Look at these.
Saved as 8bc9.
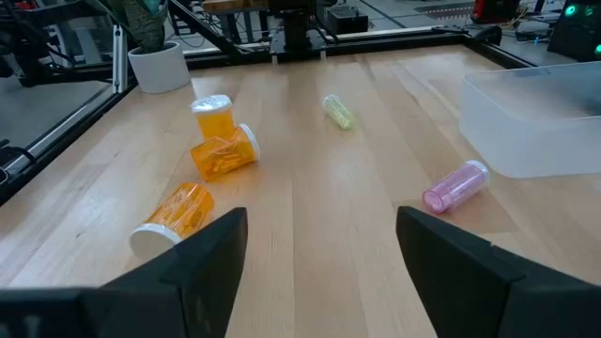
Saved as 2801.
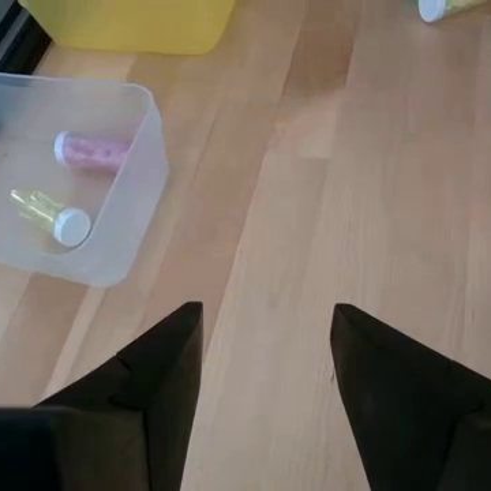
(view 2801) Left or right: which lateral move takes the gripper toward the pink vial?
left
